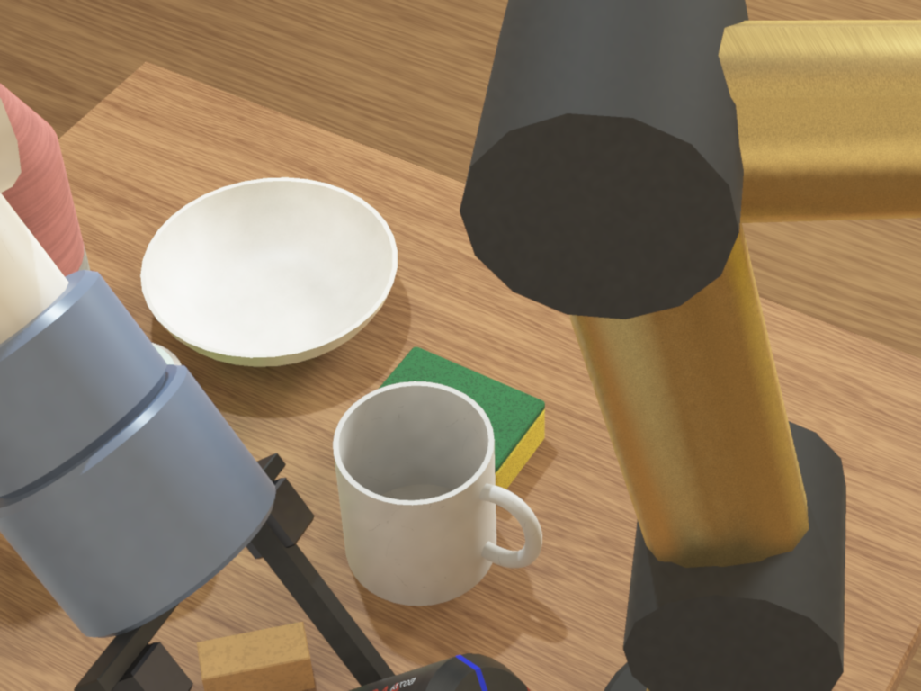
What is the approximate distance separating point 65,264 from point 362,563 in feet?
0.795

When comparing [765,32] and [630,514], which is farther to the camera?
[630,514]

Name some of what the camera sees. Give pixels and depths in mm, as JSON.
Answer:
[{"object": "bowl", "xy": [269, 271], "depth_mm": 1274}]

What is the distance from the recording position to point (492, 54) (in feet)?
8.912

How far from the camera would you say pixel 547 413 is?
118.3 centimetres

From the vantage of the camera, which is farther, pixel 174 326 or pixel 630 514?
pixel 174 326

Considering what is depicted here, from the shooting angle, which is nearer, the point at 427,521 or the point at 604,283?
the point at 604,283

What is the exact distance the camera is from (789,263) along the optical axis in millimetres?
2400

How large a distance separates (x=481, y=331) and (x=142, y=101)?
0.359 m

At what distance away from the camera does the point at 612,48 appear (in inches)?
25.27

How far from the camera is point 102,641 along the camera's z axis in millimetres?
1073

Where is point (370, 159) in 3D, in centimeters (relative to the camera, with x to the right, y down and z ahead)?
(-6.6, -13.7, 135.7)

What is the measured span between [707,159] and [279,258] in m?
0.689

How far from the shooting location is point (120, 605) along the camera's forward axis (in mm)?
561

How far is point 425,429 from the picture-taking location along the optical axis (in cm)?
110.2

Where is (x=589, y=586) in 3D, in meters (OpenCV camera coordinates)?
(0.076, 0.142, 1.090)

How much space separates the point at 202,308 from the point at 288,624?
28.8cm

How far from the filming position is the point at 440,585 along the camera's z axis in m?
1.072
